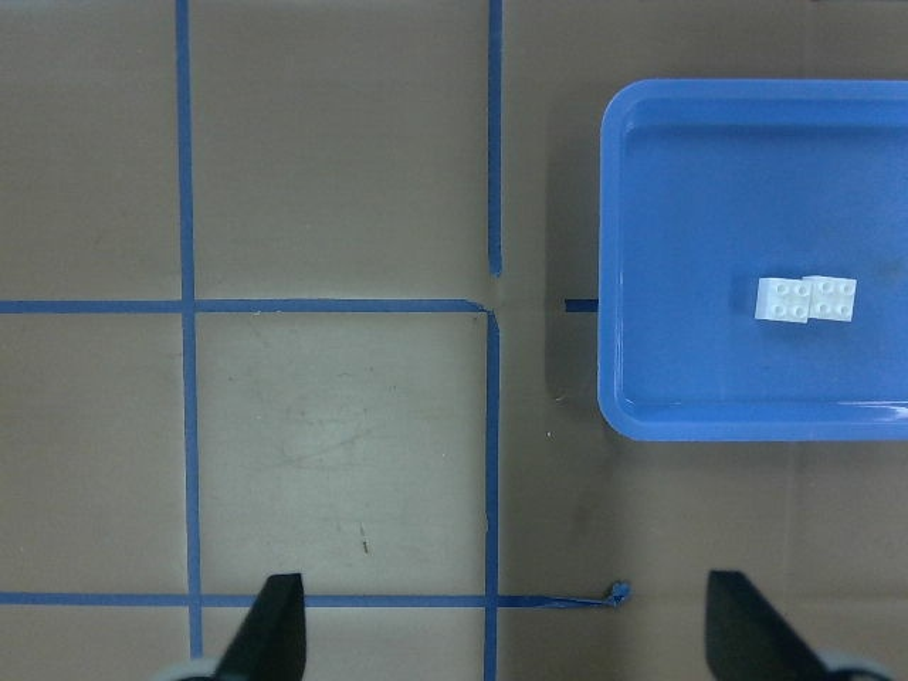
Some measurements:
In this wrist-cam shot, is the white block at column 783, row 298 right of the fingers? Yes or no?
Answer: yes
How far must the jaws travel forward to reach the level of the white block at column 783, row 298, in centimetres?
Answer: 34.5 cm
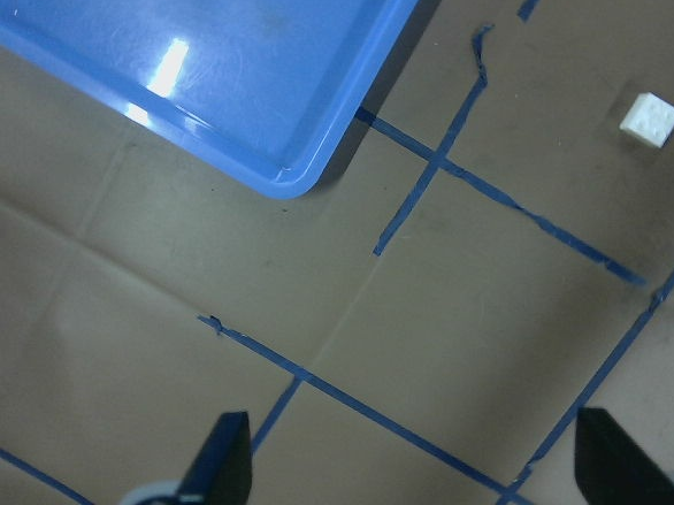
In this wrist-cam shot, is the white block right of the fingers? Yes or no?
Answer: yes
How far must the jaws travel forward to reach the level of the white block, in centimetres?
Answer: 29.1 cm
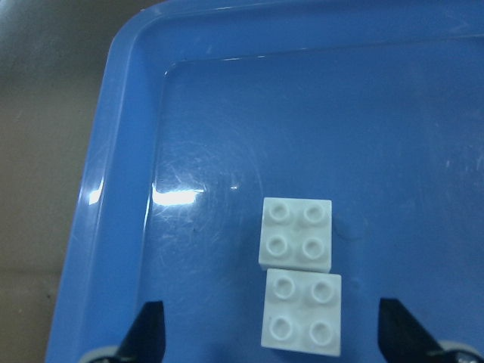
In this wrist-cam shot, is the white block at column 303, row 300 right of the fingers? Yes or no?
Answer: yes
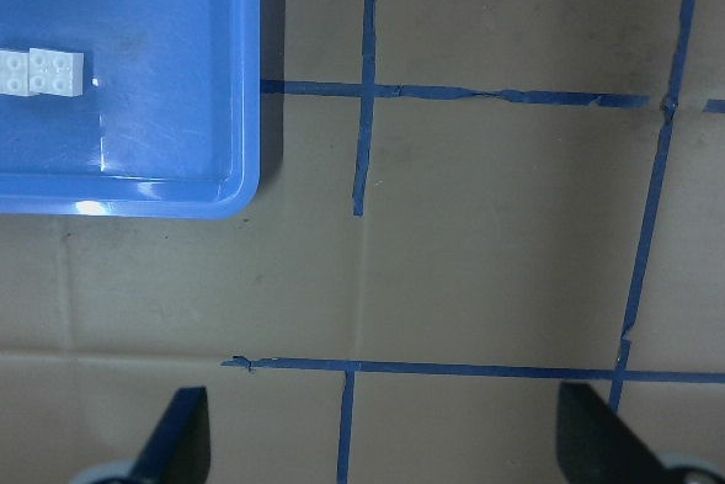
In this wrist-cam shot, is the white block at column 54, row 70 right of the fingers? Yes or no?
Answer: no
